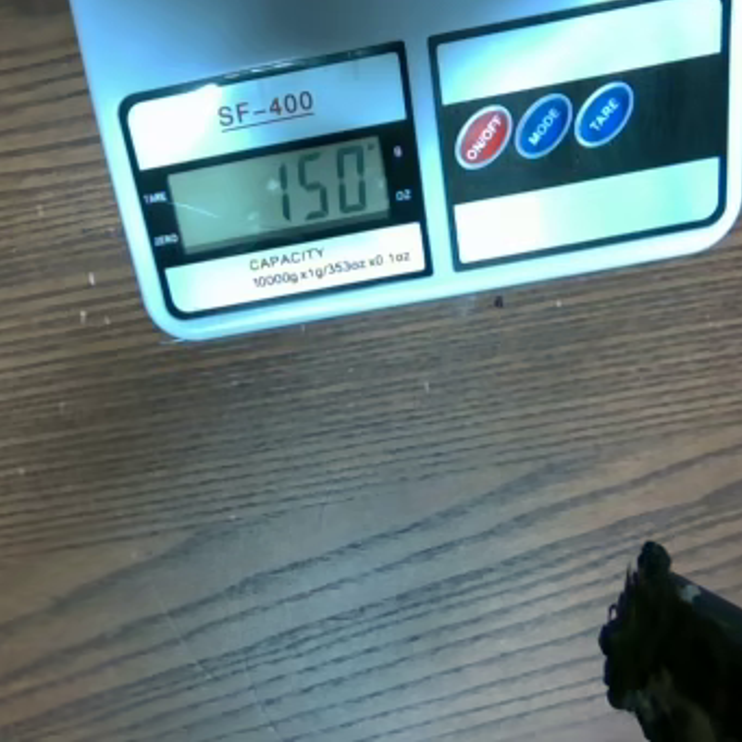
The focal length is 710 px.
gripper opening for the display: 0.8 inches.
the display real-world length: 2.0 inches.
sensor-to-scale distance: 6.6 inches.
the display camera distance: 6.8 inches.
